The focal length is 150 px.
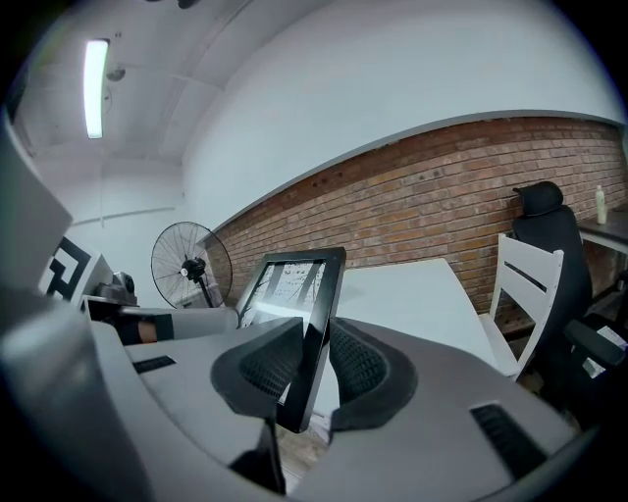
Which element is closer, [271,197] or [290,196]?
[290,196]

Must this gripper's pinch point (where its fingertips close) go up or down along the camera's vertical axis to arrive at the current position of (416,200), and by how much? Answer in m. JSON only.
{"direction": "up", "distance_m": 0.307}

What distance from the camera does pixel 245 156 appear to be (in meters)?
1.103

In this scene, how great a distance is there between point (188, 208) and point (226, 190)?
1.432m

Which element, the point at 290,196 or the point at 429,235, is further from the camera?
the point at 290,196

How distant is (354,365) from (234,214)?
1575 mm

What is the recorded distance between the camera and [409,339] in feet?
0.217

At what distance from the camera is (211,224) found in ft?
5.482

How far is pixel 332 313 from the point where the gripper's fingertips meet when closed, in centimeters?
2.3

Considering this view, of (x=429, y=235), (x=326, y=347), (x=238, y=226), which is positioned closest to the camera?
(x=326, y=347)

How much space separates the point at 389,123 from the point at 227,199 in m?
1.519

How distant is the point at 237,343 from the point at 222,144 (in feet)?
6.261

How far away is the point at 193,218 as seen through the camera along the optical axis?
2002 mm

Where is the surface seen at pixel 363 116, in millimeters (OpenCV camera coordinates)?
(254, -690, 615)

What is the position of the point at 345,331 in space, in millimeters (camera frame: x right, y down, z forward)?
(20, 55, 87)

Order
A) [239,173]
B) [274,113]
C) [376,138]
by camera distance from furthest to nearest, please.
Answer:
[239,173]
[274,113]
[376,138]

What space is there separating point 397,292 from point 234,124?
187.5cm

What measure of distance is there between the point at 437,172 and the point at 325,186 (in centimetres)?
68.0

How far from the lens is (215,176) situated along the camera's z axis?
1.423 metres

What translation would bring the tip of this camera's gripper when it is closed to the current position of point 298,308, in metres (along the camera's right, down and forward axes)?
(-0.008, 0.001, 0.018)

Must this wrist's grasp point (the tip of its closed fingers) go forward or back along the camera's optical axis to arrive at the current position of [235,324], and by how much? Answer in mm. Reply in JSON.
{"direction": "forward", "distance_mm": 19}

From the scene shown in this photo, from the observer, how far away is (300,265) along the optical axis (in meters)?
0.146

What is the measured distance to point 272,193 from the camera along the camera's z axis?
1085mm

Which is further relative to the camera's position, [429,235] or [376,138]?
[429,235]

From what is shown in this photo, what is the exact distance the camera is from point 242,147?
110.2 centimetres

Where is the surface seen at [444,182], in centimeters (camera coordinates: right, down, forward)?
(68.3, -34.0, 60.8)

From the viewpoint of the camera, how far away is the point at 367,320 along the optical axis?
0.429 metres
